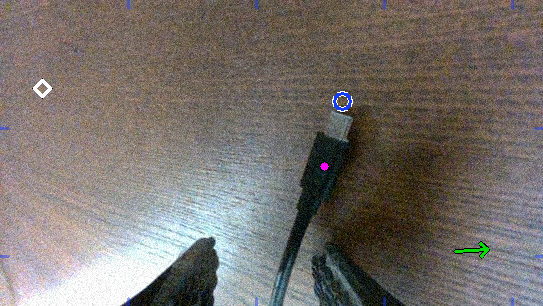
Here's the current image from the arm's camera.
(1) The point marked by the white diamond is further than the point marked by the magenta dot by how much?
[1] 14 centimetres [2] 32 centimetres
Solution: [1]
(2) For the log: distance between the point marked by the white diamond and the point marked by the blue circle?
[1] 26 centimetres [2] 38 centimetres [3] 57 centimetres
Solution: [1]
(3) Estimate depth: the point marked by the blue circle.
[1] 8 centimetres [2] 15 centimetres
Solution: [1]
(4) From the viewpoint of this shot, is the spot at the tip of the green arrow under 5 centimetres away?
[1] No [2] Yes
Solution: [1]
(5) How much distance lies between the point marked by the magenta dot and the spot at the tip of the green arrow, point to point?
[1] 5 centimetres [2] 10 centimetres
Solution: [1]
